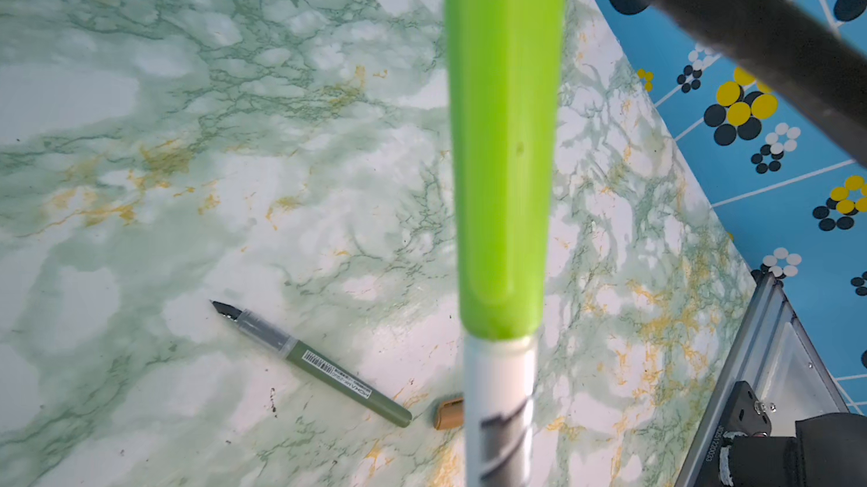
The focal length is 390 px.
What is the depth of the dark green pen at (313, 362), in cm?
20.8
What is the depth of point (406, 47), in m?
0.32
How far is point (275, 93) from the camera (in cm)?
25.1
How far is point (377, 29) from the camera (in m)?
0.31
